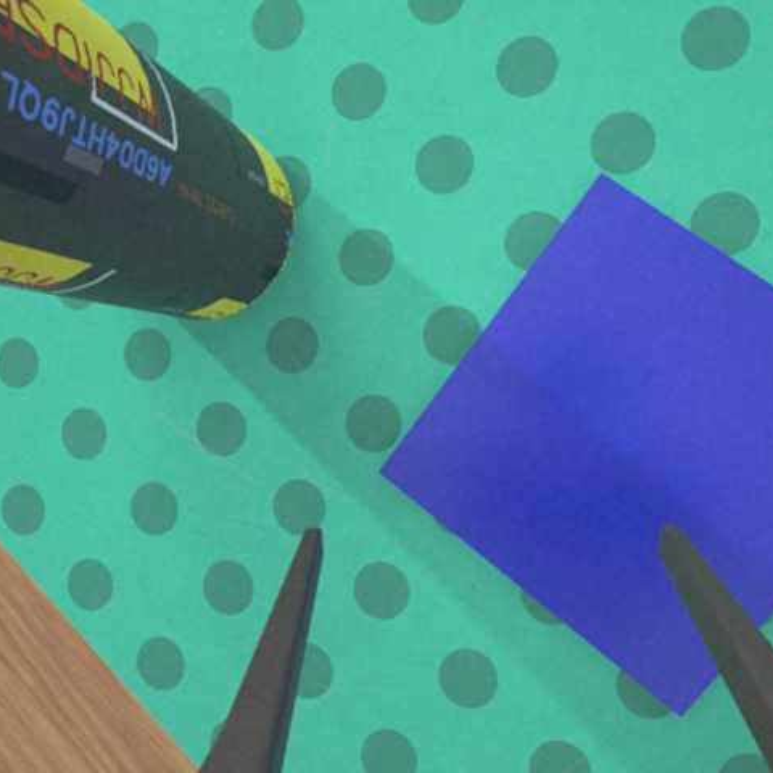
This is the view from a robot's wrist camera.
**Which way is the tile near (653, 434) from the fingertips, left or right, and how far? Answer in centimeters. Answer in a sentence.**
The TCP must translate sideways to align with the tile near (653, 434), by 4.7 cm right.

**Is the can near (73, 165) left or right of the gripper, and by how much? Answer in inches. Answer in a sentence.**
The arm's lateral step to align the jaws with the can near (73, 165) is 2.5 in left.

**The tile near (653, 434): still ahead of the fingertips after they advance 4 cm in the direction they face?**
Yes

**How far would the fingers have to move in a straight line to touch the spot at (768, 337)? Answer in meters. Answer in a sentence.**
The separation between the fingertips and the spot at (768, 337) measures 0.102 m.

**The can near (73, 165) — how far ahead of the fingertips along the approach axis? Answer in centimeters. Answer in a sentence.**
Looking down the gripper's axis, the fingertips are behind the can near (73, 165) by 3.0 cm.

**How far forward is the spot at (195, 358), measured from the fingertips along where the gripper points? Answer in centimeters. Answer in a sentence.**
For the fingertips to be even with the spot at (195, 358), the arm must advance 10.2 cm.

